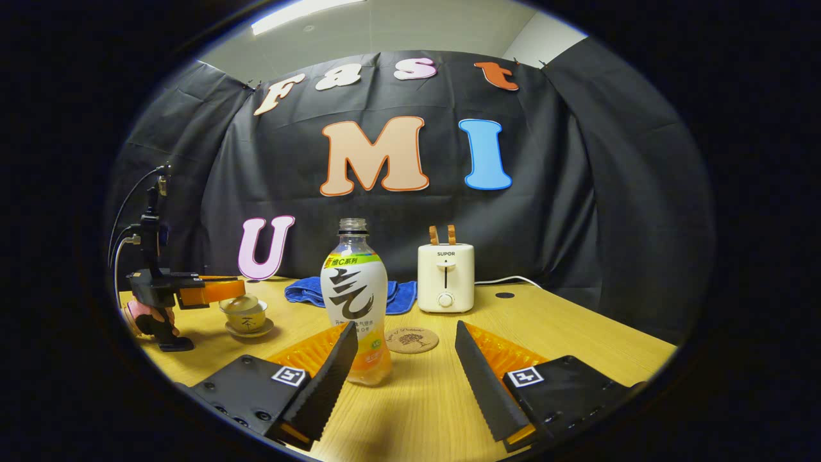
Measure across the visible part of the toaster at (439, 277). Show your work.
Physical size: about 13.0 cm
Opposite edges: (417, 277), (473, 277)
Size in the image = 473 - 417 = 56 px
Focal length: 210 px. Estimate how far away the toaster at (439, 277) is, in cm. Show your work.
Distance = focal length * physical size / size in the image = 210 * 13.0 / 56 = 48.8 cm
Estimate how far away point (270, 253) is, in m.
0.742
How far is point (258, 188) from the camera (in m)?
0.771
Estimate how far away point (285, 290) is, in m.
0.536
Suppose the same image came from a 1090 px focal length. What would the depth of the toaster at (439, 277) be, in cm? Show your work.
Distance = focal length * physical size / size in the image = 1090 * 13.0 / 56 = 253.0 cm
